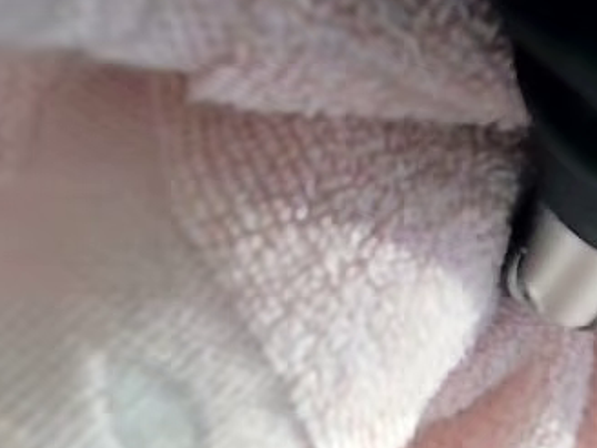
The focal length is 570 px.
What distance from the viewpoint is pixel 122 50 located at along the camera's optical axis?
8.5 cm

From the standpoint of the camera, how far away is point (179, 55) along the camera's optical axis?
84mm

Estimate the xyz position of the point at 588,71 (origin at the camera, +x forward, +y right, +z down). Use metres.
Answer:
(0.067, 0.036, -0.019)

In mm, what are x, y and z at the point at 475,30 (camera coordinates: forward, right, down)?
(75, 24, -27)

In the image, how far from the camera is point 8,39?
84 mm

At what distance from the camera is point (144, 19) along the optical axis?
0.262 ft

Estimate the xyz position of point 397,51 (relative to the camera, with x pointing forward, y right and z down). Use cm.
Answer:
(7.8, 1.3, -2.4)

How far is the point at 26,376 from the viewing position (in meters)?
0.112

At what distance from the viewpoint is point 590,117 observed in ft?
0.244

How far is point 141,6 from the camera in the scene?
0.078 meters

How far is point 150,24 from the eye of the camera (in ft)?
0.264

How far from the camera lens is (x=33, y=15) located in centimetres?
7.9
